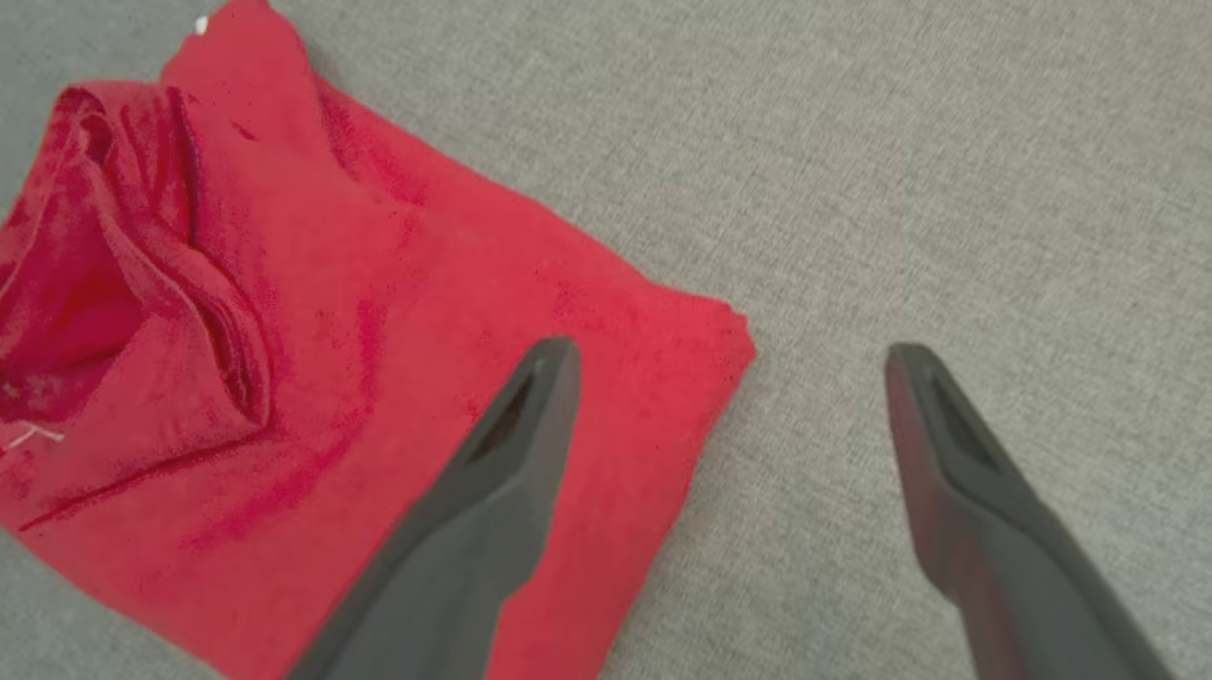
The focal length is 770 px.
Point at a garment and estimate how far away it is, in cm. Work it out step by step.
Pixel: (261, 295)
Edges: (177, 643), (468, 170)
Size in the image = √((468 − 177)² + (643 − 170)²) = 555 px
Real size ≈ 15.5 cm
Depth = focal length × real size ÷ size in the image = 770 × 15.5 ÷ 555 = 21.5 cm
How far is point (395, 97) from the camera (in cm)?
25.8
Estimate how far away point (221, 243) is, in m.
0.22
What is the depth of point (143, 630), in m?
0.22
